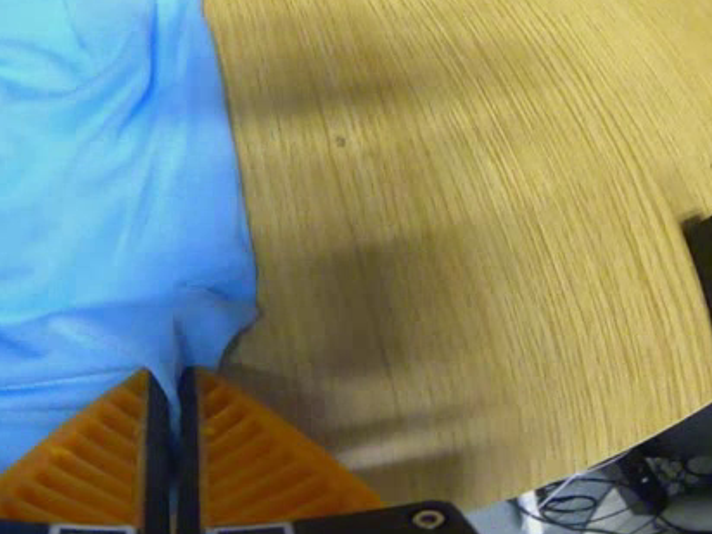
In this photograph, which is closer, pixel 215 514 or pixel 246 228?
pixel 215 514

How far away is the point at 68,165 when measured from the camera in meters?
0.152

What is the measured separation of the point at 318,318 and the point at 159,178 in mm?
66

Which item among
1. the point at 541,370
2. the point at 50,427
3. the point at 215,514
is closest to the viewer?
the point at 215,514

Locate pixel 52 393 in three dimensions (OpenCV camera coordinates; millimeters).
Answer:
(-78, 44, 134)

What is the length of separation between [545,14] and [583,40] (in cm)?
1.9

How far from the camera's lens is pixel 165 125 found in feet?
0.521

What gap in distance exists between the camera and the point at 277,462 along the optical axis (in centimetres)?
11.0

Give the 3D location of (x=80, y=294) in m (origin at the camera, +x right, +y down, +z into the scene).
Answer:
(-0.076, 0.011, 0.143)

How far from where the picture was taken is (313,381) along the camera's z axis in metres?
0.148

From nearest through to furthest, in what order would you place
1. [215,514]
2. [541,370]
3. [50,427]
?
1. [215,514]
2. [50,427]
3. [541,370]

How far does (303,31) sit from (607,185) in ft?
0.405

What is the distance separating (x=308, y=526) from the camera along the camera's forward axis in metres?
0.082

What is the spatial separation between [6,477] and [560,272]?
154 mm

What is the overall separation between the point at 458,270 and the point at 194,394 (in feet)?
0.267

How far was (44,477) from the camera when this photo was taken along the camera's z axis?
0.091 meters

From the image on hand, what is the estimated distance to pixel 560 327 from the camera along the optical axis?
160 mm

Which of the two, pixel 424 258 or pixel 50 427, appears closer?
pixel 50 427

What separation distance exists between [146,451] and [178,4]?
16.9 centimetres

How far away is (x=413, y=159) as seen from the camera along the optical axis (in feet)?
0.555

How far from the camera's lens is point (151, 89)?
0.162m

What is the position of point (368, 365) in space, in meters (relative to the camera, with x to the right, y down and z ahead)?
(0.005, 0.030, 0.151)
